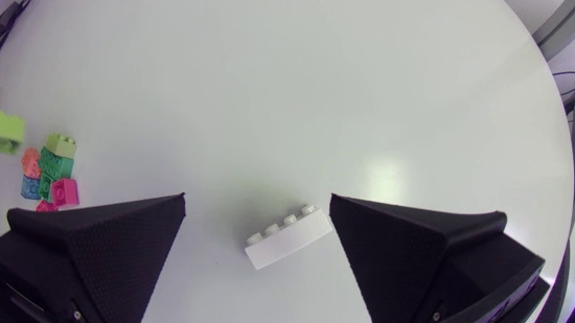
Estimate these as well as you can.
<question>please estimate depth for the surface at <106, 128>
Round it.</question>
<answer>Approximately 0.25 m</answer>
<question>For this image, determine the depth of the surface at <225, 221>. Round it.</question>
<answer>Approximately 0.23 m</answer>
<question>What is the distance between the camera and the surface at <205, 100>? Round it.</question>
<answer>Approximately 0.27 m</answer>
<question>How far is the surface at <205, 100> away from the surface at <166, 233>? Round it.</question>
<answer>Approximately 0.21 m</answer>
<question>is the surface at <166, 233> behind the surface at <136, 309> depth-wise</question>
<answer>Yes</answer>
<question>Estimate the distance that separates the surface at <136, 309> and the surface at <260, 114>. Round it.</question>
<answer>Approximately 0.24 m</answer>
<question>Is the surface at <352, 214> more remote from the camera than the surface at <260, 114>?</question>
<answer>No</answer>
